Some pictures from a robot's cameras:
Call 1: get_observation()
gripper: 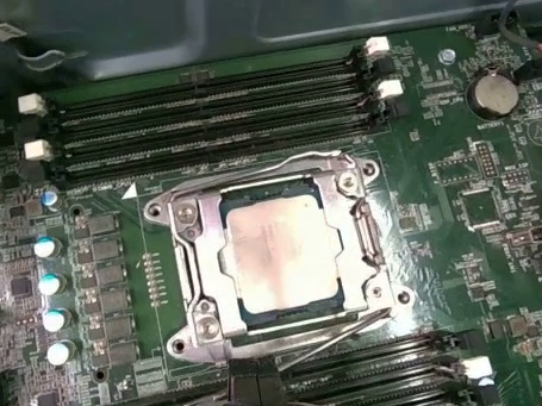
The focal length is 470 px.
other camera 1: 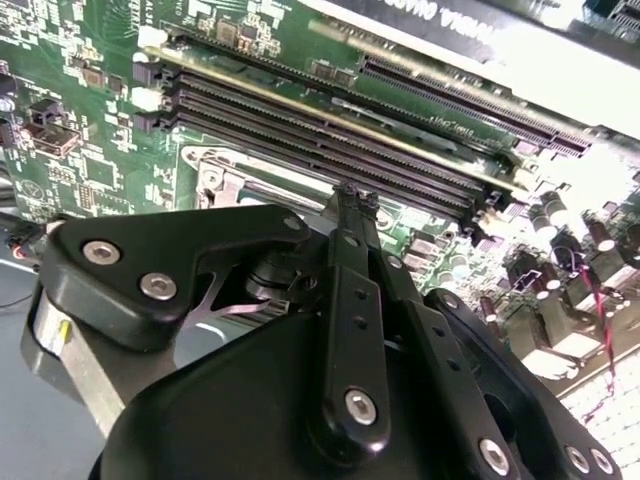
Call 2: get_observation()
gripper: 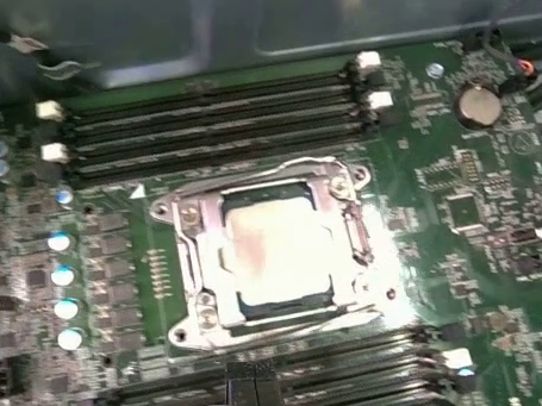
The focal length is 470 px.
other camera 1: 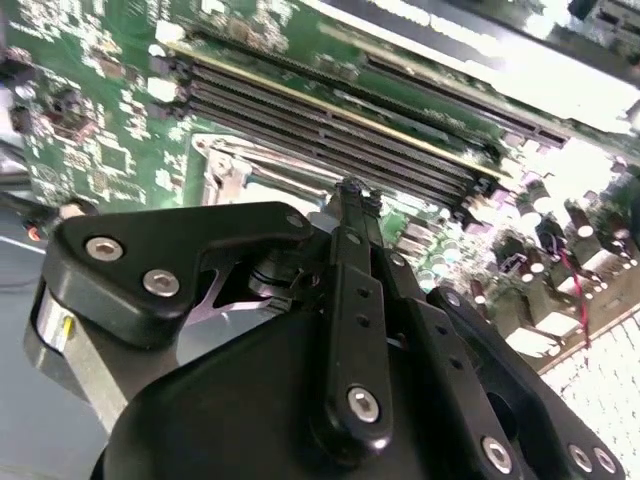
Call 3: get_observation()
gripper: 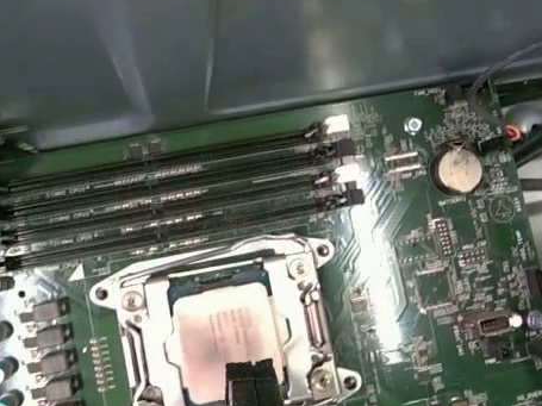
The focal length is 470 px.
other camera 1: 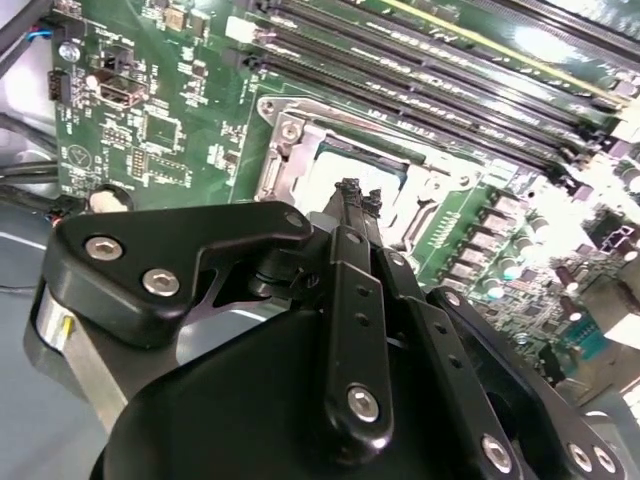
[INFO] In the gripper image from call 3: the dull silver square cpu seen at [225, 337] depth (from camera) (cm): 19
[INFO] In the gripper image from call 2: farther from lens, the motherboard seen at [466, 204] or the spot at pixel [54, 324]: motherboard seen at [466, 204]
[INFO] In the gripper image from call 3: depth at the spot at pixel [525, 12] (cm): 16
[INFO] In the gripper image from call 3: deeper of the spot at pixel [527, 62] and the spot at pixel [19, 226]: spot at pixel [527, 62]
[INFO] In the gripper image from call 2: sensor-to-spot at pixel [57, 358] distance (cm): 19
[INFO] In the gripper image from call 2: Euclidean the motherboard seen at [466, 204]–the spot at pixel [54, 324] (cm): 19
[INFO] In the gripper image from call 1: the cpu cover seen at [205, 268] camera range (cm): 19
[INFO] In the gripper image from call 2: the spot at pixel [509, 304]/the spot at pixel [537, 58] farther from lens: spot at pixel [537, 58]
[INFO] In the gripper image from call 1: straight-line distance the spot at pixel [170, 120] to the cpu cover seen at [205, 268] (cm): 7
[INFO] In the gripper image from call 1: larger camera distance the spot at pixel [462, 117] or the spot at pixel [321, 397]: spot at pixel [462, 117]
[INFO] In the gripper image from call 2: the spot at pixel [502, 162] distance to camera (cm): 24
